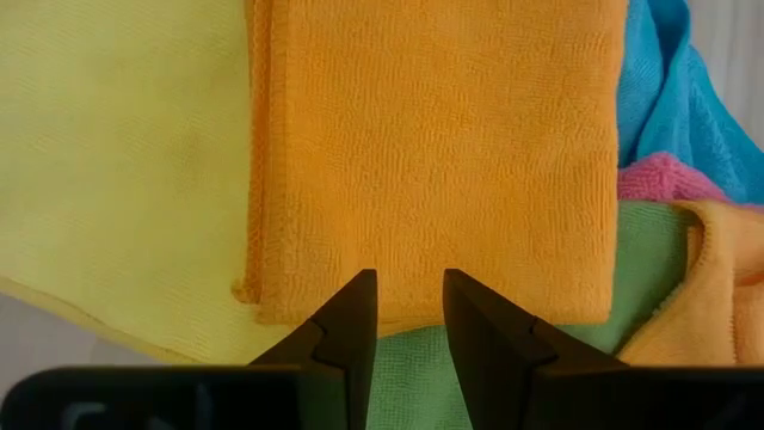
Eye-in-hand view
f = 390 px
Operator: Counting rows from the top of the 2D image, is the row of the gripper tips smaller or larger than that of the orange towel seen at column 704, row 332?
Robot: The row number is smaller for the gripper tips.
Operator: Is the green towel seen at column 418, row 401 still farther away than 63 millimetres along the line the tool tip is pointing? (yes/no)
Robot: No.
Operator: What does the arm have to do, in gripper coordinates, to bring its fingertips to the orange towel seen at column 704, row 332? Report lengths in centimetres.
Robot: The TCP reaches the orange towel seen at column 704, row 332 after a tool-frame translation of 13.0 centimetres to the right, 4.9 centimetres down and 4.3 centimetres forward.
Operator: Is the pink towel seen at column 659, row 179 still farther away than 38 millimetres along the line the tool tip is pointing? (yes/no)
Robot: Yes.
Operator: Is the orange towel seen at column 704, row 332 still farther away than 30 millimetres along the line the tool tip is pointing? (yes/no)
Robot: Yes.
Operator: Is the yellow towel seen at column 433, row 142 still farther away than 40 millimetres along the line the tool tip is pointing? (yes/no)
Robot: Yes.
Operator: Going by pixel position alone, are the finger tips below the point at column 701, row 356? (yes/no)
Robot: No.
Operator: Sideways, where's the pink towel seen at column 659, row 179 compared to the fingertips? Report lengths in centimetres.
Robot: Approximately 11.5 centimetres to the right.
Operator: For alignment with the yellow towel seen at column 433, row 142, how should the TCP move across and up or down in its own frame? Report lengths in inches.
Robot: Move 0.4 inches to the right and 1.2 inches up.
